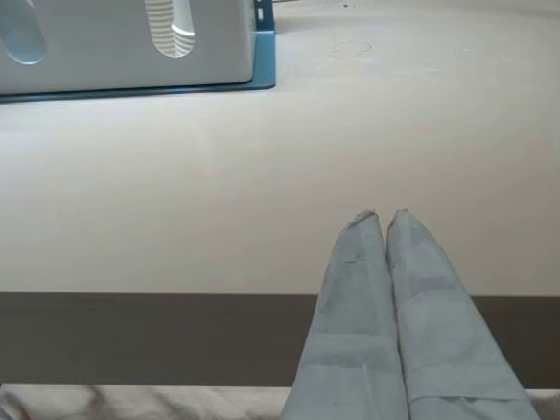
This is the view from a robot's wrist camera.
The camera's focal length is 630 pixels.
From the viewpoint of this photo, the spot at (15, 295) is 41.2 centimeters away.
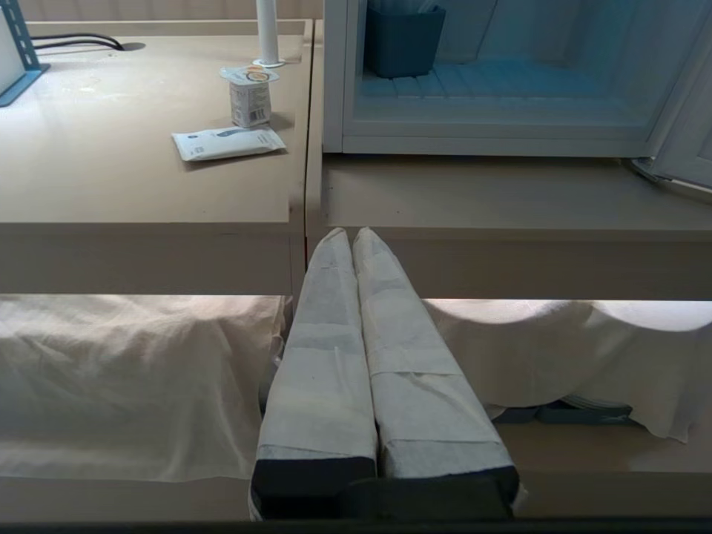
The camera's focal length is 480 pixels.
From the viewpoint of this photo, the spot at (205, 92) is 72.5 centimeters away.
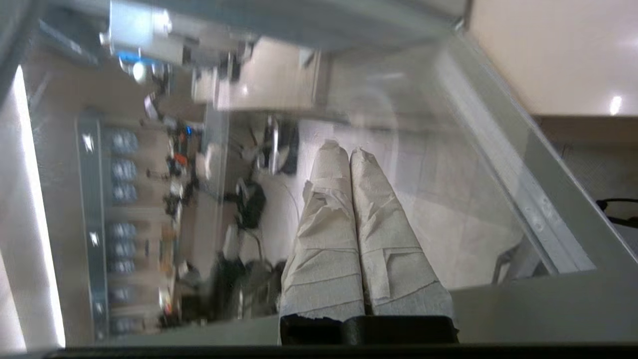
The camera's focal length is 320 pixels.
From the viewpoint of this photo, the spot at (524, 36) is 34.5 centimeters away.
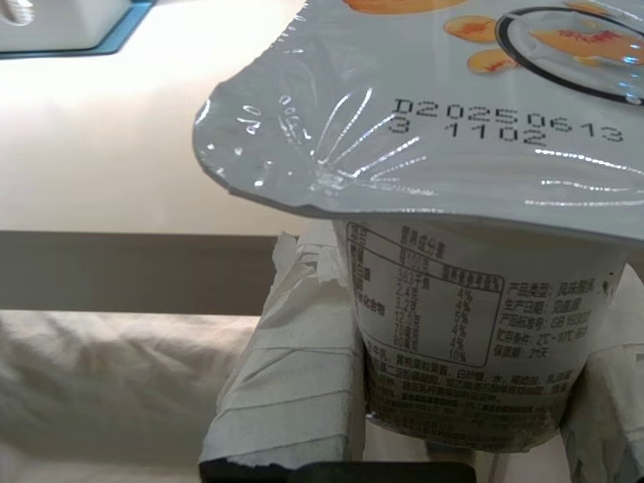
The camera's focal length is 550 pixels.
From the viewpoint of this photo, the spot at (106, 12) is 69.0 centimeters away.
